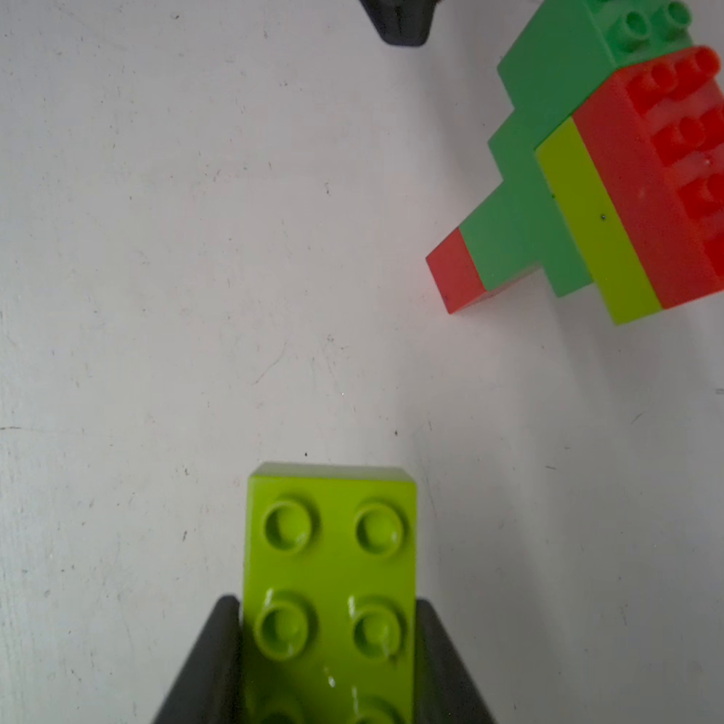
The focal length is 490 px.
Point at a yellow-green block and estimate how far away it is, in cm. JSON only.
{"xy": [563, 157], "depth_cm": 16.4}
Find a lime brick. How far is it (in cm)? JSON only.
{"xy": [331, 520], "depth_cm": 8.5}
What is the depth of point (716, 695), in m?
0.25
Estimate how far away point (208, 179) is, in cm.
25.0
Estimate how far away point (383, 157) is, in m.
0.27
